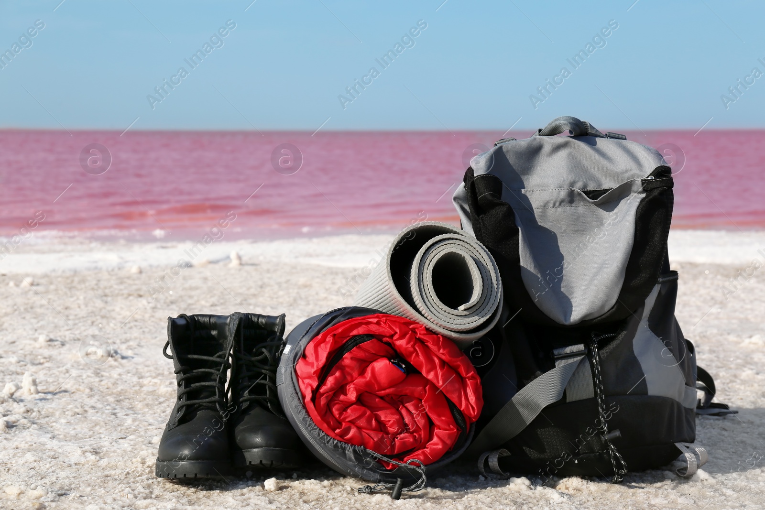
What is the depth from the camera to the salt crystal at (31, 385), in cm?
321.3
